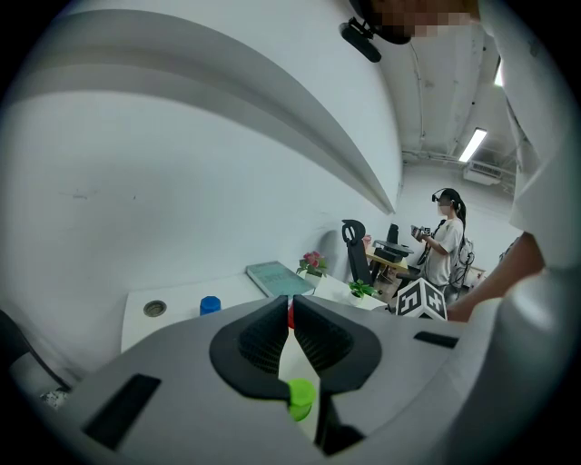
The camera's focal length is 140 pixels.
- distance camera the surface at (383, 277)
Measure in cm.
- 256.5 cm
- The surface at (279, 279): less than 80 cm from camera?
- yes
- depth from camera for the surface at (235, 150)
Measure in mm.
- 404 mm
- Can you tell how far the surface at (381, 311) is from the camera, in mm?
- 235 mm
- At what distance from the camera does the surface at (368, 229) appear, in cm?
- 189.8 cm
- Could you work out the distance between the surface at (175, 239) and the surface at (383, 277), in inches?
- 134.3 in
